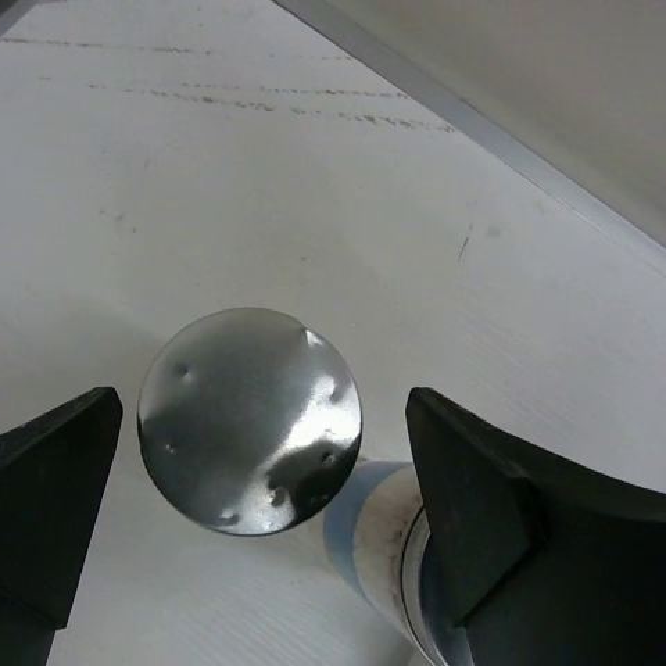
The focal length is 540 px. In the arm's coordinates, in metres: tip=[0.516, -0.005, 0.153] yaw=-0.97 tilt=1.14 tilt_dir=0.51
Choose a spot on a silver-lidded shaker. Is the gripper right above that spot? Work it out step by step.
Silver-lidded shaker: pixel (250, 421)
Spot straight below the gripper: (261, 401)
Gap right in the picture ≈ -0.005 m
Gap up in the picture ≈ -0.007 m
Picture right, in the arm's axes = (cos(yaw), sin(yaw)) = (cos(-0.97), sin(-0.97)) = (0.565, -0.825)
Picture up, in the arm's axes = (-sin(yaw), cos(yaw)) = (0.825, 0.565)
Move = gap right × picture right + gap up × picture up = -0.005 × (0.565, -0.825) + (-0.007) × (0.825, 0.565) = (-0.009, 0.000) m
Goal = tip + move = (0.516, -0.005) + (-0.009, 0.000) = (0.507, -0.005) m
Distance to move = √((-0.009)² + 0.000²) = 0.009 m
Lined up (within 0.02 m)? 0.009 < 0.02, so yes
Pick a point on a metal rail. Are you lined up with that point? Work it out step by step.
Metal rail: pixel (511, 139)
Spot straight below the gripper: (261, 401)
Gap right in the picture ≈ 0.182 m
Gap up in the picture ≈ 0.191 m
Picture right, in the arm's axes = (cos(yaw), sin(yaw)) = (cos(-0.97), sin(-0.97)) = (0.565, -0.825)
Picture up, in the arm's axes = (-sin(yaw), cos(yaw)) = (0.825, 0.565)
Move = gap right × picture right + gap up × picture up = 0.182 × (0.565, -0.825) + 0.191 × (0.825, 0.565) = (0.260, -0.042) m
Goal = tip + move = (0.516, -0.005) + (0.260, -0.042) = (0.776, -0.047) m
Distance to move = √(0.260² + (-0.042)²) = 0.263 m
Lined up (within 0.02 m)? 0.263 ≥ 0.02, so no
